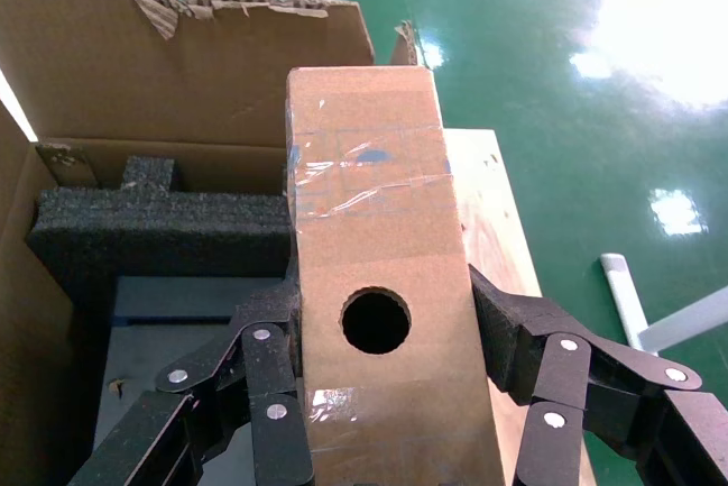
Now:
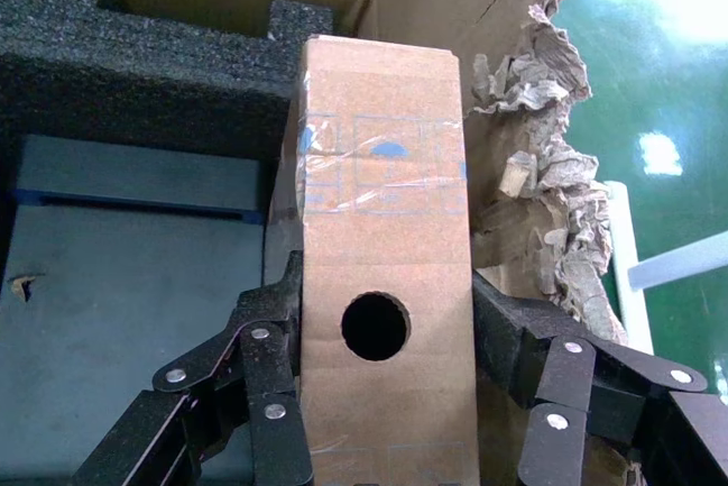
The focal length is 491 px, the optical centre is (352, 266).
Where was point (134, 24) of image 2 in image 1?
[193, 198]
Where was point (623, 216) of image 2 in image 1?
[626, 285]
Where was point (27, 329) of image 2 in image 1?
[120, 418]
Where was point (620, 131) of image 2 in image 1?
[612, 206]
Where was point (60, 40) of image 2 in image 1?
[147, 216]
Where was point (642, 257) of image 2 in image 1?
[651, 321]
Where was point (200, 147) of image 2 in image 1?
[239, 273]
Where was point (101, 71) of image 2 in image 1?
[174, 232]
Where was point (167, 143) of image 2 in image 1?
[216, 272]
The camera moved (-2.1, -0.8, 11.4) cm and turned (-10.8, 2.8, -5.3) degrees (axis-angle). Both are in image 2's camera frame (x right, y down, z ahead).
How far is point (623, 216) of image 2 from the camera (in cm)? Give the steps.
In image 1: (626, 285)
Lens distortion: small
With the camera's turn undone = (626, 285) rotated by (10.8, -2.8, 5.3) degrees = (598, 217)
Shift in x = 598 - 623 = -25 px
Pixels from centre = 598 - 352 = 246 px
Depth = (focal length * move right - pixels from centre * move ahead) / shift = (491 * (-2.1) - 246 * 11.4) / (-25) = (-1031.1 - 2804.4) / (-25) = -3835.5 / (-25) = 153.4 cm
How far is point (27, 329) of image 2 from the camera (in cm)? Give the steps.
In image 1: (120, 418)
Lens distortion: small
With the camera's turn undone = (120, 418) rotated by (10.8, -2.8, 5.3) degrees = (90, 301)
Shift in x = 90 - 27 = 63 px
Pixels from centre = 90 - 352 = -262 px
Depth = (focal length * move right - pixels from centre * move ahead) / shift = (491 * (-2.1) - (-262) * 11.4) / 63 = (-1031.1 - (-2986.8)) / 63 = 1955.7 / 63 = 31.0 cm
